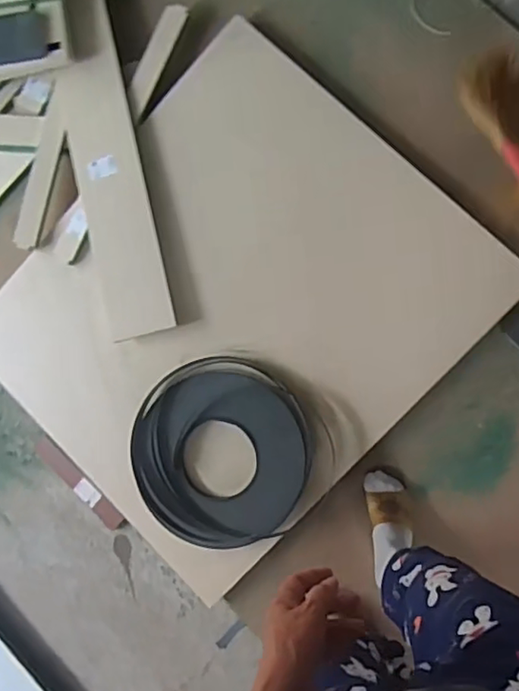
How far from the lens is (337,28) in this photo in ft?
3.896

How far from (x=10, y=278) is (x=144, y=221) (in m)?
0.311

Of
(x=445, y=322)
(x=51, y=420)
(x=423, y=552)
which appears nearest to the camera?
(x=423, y=552)

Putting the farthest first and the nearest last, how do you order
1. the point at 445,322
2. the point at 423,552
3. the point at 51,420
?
1. the point at 51,420
2. the point at 445,322
3. the point at 423,552

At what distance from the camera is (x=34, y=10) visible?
3.753ft

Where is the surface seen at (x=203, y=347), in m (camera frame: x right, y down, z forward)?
(-0.109, 0.003, 1.182)

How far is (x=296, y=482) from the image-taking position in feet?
3.787

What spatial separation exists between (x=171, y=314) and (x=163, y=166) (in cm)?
28.6

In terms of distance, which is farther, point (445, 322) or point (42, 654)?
point (42, 654)

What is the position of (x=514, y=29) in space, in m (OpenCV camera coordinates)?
(0.459, -0.567, 1.107)

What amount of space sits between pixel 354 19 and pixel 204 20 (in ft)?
0.947

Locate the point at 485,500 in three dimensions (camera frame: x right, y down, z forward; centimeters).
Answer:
(44.9, 30.7, 119.0)

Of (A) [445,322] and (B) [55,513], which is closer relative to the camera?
(A) [445,322]

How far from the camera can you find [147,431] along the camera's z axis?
120.4 cm

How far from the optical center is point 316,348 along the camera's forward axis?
115.4 cm

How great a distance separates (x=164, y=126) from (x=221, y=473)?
0.684 m

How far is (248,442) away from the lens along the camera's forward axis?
1176mm

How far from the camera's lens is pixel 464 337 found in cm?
113.0

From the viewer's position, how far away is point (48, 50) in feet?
3.821

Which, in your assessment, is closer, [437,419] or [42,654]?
[437,419]

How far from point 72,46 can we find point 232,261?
0.503 meters

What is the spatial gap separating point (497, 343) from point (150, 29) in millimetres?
886

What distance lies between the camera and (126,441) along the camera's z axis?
3.955 feet
